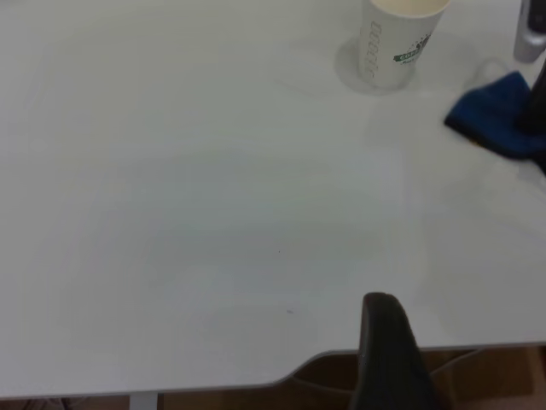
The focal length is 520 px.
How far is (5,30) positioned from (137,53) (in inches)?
6.55

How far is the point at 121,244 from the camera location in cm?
51.0

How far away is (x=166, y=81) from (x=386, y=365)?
1.830 feet

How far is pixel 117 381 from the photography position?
1.487ft

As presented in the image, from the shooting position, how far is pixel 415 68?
612 millimetres

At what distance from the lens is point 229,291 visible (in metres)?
0.49

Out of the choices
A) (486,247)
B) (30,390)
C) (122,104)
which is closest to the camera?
(30,390)

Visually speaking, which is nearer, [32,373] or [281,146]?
[32,373]

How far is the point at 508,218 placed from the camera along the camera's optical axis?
0.53 meters

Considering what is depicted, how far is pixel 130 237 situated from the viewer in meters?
0.51

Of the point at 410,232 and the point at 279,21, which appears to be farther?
the point at 279,21

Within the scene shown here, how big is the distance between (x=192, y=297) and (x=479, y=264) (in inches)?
10.83

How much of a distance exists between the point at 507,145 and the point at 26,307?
0.51 m

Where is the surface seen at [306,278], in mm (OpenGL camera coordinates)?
(26, -64, -496)

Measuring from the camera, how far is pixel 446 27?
2.100ft

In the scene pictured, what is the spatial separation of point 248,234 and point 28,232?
0.21 m

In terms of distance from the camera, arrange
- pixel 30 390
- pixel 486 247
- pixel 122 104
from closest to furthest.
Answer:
pixel 30 390, pixel 486 247, pixel 122 104

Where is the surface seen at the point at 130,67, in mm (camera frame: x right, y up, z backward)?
(-172, 167, -609)

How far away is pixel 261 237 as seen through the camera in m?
0.52

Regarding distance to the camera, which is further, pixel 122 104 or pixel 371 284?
pixel 122 104

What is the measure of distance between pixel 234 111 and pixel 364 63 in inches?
6.07

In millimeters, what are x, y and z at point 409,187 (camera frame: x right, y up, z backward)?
(135, 25, -541)

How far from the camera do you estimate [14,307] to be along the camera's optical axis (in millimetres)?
482
